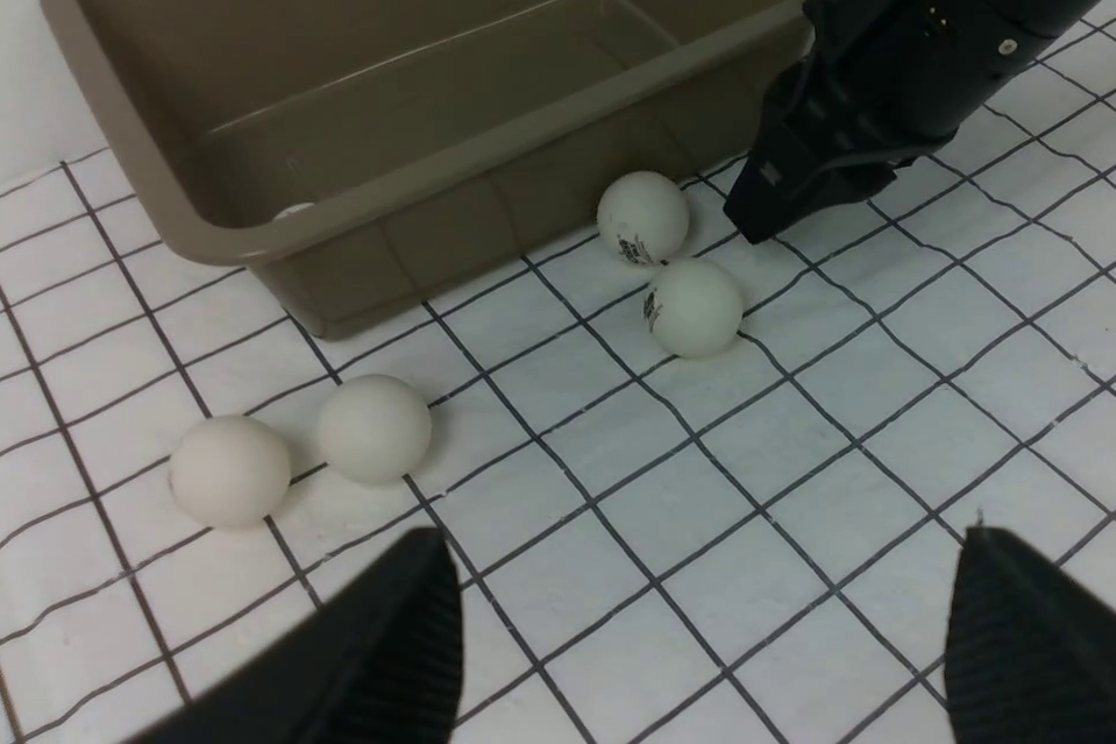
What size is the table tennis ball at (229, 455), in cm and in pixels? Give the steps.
Real span: about 3.9 cm
Edges: (229, 416), (229, 528)
Span in the image = 528 - 416 = 112 px
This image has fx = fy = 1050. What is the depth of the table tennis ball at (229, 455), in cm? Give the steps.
Distance from the camera = focal length * real span / span in the image = 1050 * 3.9 / 112 = 36.6 cm
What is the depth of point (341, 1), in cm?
51.2
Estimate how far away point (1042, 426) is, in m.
0.402
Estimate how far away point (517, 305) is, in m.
0.446
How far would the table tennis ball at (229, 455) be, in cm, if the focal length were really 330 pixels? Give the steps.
Distance from the camera = focal length * real span / span in the image = 330 * 3.9 / 112 = 11.5 cm
